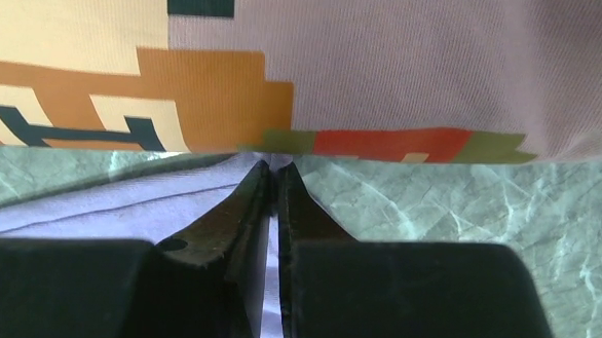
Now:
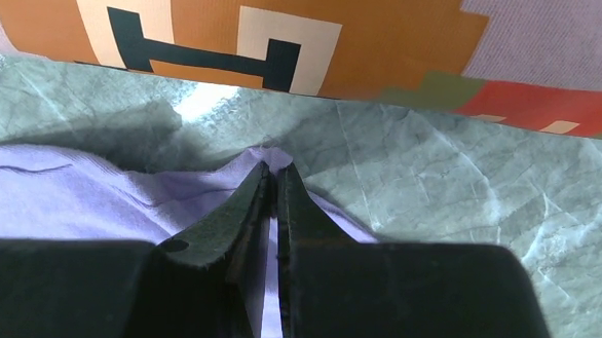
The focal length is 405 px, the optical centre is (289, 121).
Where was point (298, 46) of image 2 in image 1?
[149, 119]
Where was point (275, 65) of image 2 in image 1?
[141, 134]
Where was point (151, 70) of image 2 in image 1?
[48, 145]
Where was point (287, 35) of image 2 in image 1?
[136, 112]
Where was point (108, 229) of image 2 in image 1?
hidden
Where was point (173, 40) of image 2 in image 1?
[51, 124]
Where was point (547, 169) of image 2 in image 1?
[446, 189]
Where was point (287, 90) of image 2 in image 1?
[165, 150]
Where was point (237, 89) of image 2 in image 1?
hidden
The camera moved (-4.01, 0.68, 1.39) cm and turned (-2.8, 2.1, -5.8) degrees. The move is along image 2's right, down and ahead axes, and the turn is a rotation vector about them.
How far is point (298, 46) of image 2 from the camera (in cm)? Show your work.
Same point in image 1: (149, 119)
Lens distortion: small
Corrected for the turn = (149, 119) rotated by (2.8, -2.1, 5.8) degrees = (134, 84)
Shift in x = 134 - 298 = -164 px
Pixels from centre = 134 - 289 = -155 px
Depth = (focal length * move right - pixels from centre * move ahead) / shift = (405 * (-4.01) - (-155) * 1.39) / (-164) = (-1624.05 - (-215.45)) / (-164) = -1408.6 / (-164) = 8.6 cm
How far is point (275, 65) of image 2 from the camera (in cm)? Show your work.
Same point in image 1: (141, 134)
Lens distortion: small
Corrected for the turn = (141, 134) rotated by (2.8, -2.1, 5.8) degrees = (124, 98)
Shift in x = 124 - 275 = -151 px
Pixels from centre = 124 - 289 = -165 px
Depth = (focal length * move right - pixels from centre * move ahead) / shift = (405 * (-4.01) - (-165) * 1.39) / (-151) = (-1624.05 - (-229.35)) / (-151) = -1394.7 / (-151) = 9.2 cm
